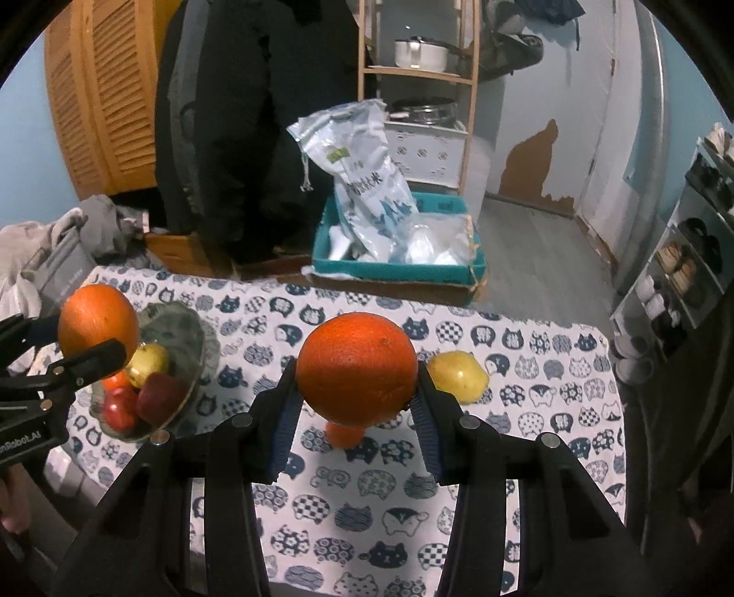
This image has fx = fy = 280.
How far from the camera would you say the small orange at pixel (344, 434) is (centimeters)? 28.1 centimeters
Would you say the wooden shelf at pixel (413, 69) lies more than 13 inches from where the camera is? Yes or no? yes
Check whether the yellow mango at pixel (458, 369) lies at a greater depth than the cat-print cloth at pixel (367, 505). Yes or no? yes
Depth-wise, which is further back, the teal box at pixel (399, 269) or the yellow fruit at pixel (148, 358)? the teal box
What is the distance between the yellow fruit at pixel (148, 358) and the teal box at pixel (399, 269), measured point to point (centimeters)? 45.6 centimeters
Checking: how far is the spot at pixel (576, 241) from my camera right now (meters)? 1.212 meters
